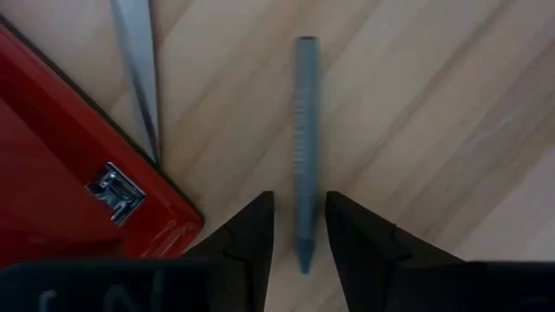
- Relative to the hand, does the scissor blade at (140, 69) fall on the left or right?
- Left.
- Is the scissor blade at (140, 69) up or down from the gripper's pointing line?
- Up.
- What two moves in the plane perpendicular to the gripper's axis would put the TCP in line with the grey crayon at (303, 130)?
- Left by 0.1 centimeters and up by 2.9 centimeters.
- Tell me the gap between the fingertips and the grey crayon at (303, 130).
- Approx. 3.0 centimeters.
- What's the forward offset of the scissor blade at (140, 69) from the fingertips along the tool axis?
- Approx. 1.1 centimeters.
